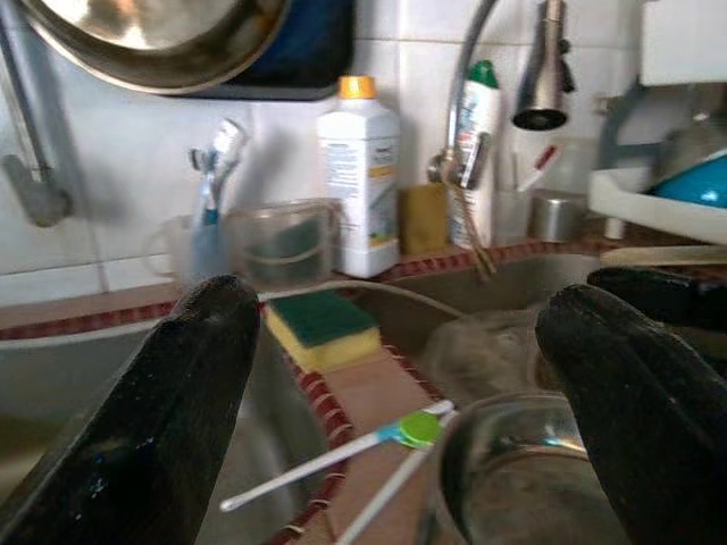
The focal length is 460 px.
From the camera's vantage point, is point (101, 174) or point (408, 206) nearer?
point (101, 174)

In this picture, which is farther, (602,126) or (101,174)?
(602,126)

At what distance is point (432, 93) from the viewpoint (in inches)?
24.15

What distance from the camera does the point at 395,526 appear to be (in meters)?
0.22

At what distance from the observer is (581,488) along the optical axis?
0.24 m

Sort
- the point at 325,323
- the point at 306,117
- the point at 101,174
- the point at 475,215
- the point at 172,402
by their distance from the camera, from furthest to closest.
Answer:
the point at 475,215, the point at 306,117, the point at 101,174, the point at 325,323, the point at 172,402

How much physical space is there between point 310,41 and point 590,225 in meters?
0.49

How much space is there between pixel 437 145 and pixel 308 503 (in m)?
0.51

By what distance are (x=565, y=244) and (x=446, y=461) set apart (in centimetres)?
52.6

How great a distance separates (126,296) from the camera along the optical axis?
0.52 metres

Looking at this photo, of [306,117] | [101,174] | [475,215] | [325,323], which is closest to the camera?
[325,323]

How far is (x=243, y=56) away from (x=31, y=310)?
349mm

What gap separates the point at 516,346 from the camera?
22.45 inches

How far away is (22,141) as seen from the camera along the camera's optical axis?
434mm

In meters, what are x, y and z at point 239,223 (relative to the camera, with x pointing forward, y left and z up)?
(0.466, 0.129, 0.049)

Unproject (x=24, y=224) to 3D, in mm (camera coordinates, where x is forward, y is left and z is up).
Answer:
(479, 358, 49)

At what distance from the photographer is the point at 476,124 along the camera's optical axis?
1.949 ft

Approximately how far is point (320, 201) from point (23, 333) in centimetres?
32.8

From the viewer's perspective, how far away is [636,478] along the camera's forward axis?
2.77 inches

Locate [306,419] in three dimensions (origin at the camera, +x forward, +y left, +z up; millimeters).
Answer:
(346, 45, -112)

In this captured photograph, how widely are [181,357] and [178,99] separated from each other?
506mm

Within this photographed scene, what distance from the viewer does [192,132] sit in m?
0.51
